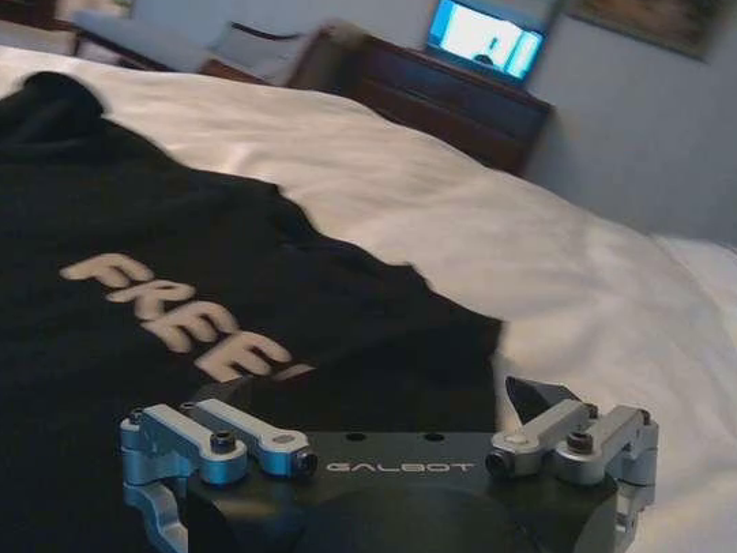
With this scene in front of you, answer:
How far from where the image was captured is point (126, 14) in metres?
4.031

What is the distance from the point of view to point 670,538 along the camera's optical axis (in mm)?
309

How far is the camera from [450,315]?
1.500 ft

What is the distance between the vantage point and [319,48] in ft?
9.581

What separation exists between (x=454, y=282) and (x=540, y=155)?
9.923 feet

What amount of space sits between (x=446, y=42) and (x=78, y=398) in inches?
136.45

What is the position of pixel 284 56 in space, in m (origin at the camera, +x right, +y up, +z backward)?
(-0.500, 1.306, -3.114)

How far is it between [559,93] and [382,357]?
128.27 inches

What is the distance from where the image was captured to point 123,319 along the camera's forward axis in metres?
0.310

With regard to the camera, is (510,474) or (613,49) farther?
(613,49)

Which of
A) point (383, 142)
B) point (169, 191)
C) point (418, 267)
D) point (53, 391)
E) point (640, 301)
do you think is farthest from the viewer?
point (383, 142)

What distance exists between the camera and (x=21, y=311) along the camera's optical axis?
284 mm

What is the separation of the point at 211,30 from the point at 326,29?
1441 mm

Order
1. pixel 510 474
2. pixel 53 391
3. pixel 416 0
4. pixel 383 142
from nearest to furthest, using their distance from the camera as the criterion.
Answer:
pixel 510 474 → pixel 53 391 → pixel 383 142 → pixel 416 0

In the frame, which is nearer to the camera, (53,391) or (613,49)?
(53,391)

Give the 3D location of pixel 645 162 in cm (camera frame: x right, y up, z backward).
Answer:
(162.3, 66.9, -313.4)

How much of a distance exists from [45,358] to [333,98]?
1.374m

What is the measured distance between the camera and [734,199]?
119.14 inches

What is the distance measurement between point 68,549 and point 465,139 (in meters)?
2.992

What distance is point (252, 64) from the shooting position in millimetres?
3628

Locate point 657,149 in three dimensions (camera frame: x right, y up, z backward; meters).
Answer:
(1.676, 0.741, -3.096)

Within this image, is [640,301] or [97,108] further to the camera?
[640,301]

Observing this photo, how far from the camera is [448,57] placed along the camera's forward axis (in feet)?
10.907
